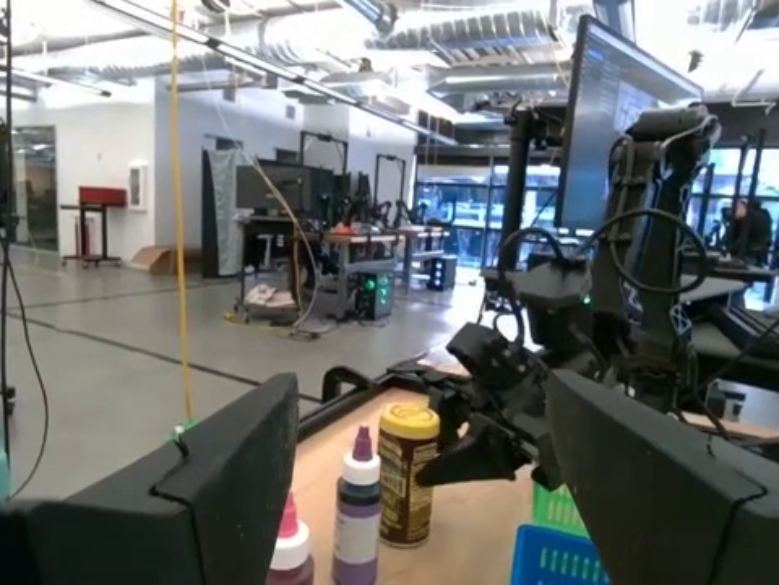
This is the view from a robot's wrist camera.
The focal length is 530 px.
In gripper terms, how much left/right and up/down until the tool tip points at the white cap @ <292, 546>, in millimetres?
left 53 mm; down 168 mm
Q: Based on the wrist camera image, which vertical direction must the end effector shift to point directly at the green basket @ <555, 514>?
down
how far ahead of the gripper tips is the white cap @ <292, 546> along its axis
In millimetres, please.
approximately 123 mm
Relative to the gripper, how far over to the left or right is the green basket @ <555, 514>, in millimetres?
right 127 mm
How far is the green basket @ <555, 514> beyond where the jaws currently end, along the gripper axis, in millimetres?
approximately 215 mm
